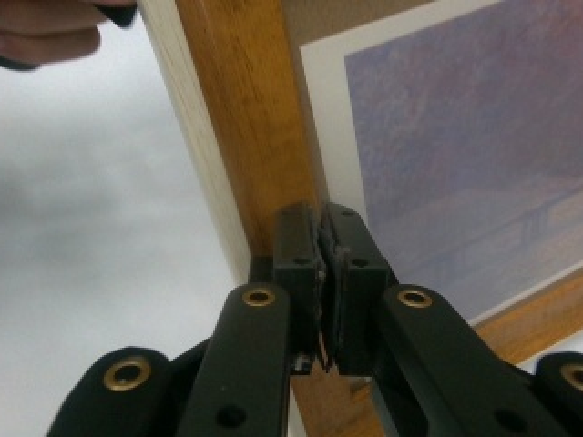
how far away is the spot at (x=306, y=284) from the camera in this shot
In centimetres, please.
7.6 cm.

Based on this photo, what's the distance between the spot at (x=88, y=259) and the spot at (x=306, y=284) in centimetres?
19.6 cm.

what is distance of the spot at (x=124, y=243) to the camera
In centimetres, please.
23.5 cm.

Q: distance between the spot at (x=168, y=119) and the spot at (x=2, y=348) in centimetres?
18.7 cm.

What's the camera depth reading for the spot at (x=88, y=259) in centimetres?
22.8 cm.

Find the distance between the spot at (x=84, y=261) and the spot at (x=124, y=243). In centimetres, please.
2.5 cm.

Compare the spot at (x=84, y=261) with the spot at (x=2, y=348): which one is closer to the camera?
The spot at (x=2, y=348).

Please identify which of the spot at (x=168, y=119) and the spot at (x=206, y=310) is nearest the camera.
The spot at (x=206, y=310).

